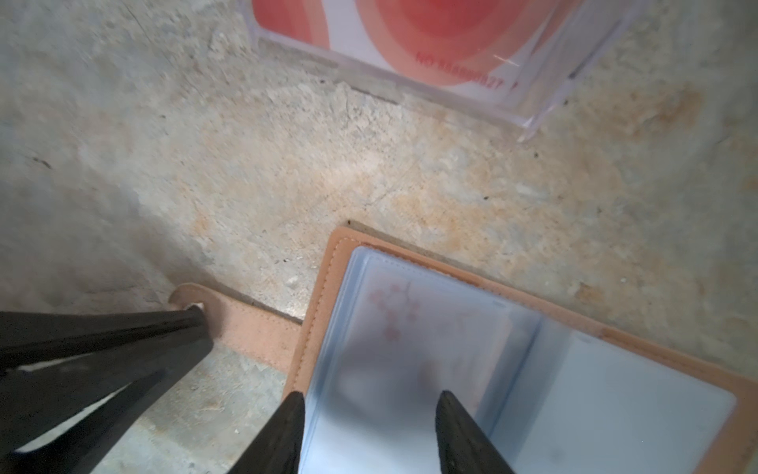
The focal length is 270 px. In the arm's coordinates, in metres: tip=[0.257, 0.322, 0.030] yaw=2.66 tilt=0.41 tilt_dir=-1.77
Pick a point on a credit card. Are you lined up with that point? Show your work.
Credit card: pixel (394, 320)
Going straight down, the gripper lands at: (373, 382)
Offset right in the picture ≈ 0.008 m
Offset up in the picture ≈ 0.024 m
Picture right, in the arm's axes = (cos(yaw), sin(yaw)) = (cos(2.66), sin(2.66)) = (-0.886, 0.463)
Picture up, in the arm's axes = (-sin(yaw), cos(yaw)) = (-0.463, -0.886)
Move = offset right × picture right + offset up × picture up = 0.008 × (-0.886, 0.463) + 0.024 × (-0.463, -0.886) = (-0.018, -0.018) m
Goal = tip + move = (0.257, 0.322) + (-0.018, -0.018) = (0.239, 0.304) m
Length of the move = √((-0.018)² + (-0.018)²) = 0.025 m
Lined up (within 0.02 m)? 0.025 ≥ 0.02, so no
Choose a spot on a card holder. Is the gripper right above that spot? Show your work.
Card holder: pixel (616, 390)
Going straight down, the gripper lands at: (373, 382)
Offset right in the picture ≈ 0.090 m
Offset up in the picture ≈ 0.004 m
Picture right, in the arm's axes = (cos(yaw), sin(yaw)) = (cos(2.66), sin(2.66)) = (-0.886, 0.463)
Picture up, in the arm's axes = (-sin(yaw), cos(yaw)) = (-0.463, -0.886)
Move = offset right × picture right + offset up × picture up = 0.090 × (-0.886, 0.463) + 0.004 × (-0.463, -0.886) = (-0.082, 0.038) m
Goal = tip + move = (0.257, 0.322) + (-0.082, 0.038) = (0.175, 0.360) m
Length of the move = √((-0.082)² + 0.038²) = 0.090 m
Lined up (within 0.02 m)? 0.090 ≥ 0.02, so no
